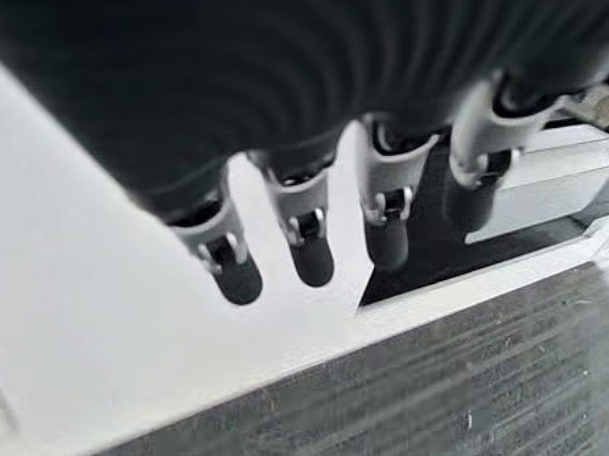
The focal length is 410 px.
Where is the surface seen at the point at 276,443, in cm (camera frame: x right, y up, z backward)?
(-4.1, -31.2, -60.5)

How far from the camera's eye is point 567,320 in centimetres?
99.8

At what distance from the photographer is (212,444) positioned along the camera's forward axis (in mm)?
573

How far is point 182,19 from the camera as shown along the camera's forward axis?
4.5 centimetres

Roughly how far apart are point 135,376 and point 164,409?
0.073 m

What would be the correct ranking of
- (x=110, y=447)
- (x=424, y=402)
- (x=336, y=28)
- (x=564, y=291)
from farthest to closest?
1. (x=564, y=291)
2. (x=424, y=402)
3. (x=110, y=447)
4. (x=336, y=28)

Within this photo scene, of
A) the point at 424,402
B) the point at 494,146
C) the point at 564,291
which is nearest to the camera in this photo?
the point at 494,146

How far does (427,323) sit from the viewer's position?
0.829 m

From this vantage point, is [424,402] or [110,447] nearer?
[110,447]

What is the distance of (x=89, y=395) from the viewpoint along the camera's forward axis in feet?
1.693

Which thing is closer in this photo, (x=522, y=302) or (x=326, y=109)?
(x=326, y=109)

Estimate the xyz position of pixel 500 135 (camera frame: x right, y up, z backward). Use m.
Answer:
(0.042, 0.020, -0.090)

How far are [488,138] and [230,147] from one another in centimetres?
5.9

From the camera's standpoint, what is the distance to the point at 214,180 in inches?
3.09

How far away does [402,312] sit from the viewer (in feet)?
2.666

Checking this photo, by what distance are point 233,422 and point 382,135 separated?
23.64 inches

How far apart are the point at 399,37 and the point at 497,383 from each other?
35.68 inches

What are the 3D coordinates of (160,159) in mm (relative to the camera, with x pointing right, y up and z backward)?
(-22, 11, -63)

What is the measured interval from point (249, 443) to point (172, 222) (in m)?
0.588

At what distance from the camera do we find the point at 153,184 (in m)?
0.069

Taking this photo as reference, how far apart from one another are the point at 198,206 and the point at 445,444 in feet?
2.496

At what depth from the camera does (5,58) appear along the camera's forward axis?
0.150 ft

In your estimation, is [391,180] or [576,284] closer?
[391,180]
